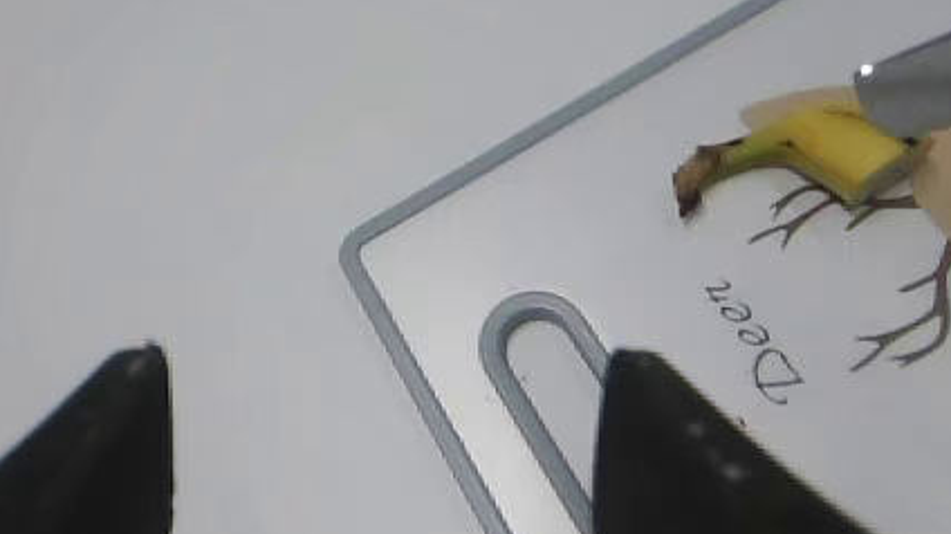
Prompt: State whether the banana near x=828, y=144 appears left or right of the gripper.
Response: right

